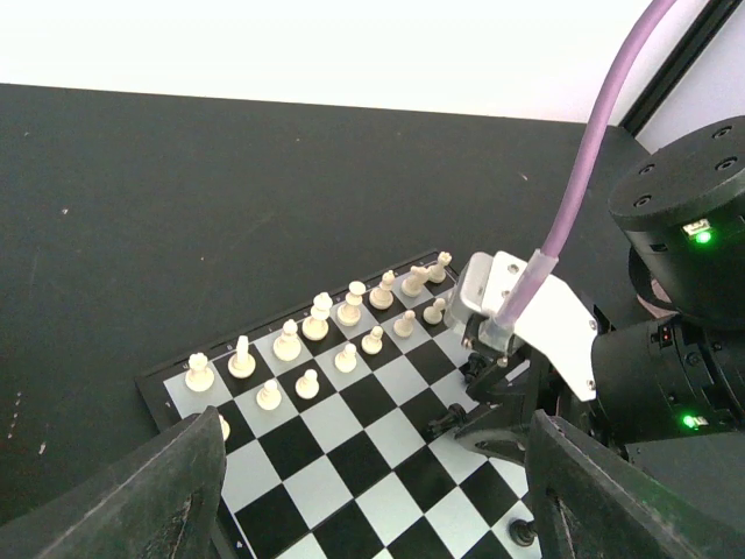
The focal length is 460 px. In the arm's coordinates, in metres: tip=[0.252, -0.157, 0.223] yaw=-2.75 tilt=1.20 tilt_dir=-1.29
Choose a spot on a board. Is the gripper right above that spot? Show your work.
Board: at (338, 474)
Where the gripper would land: below the image
Gap right in the image ≈ 0.030 m
Gap up in the image ≈ 0.062 m
Image right, in the arm's axes = (cos(yaw), sin(yaw)) = (cos(-2.75), sin(-2.75)) = (-0.924, -0.382)
Image up, in the arm's axes = (-sin(yaw), cos(yaw)) = (0.382, -0.924)
Move = gap right × image right + gap up × image up = 0.030 × (-0.924, -0.382) + 0.062 × (0.382, -0.924) = (-0.004, -0.069) m
New position = tip + move = (0.252, -0.157) + (-0.004, -0.069) = (0.248, -0.226) m
Distance to move = √((-0.004)² + (-0.069)²) = 0.069 m
Lined up (within 0.02 m)? 0.069 ≥ 0.02, so no
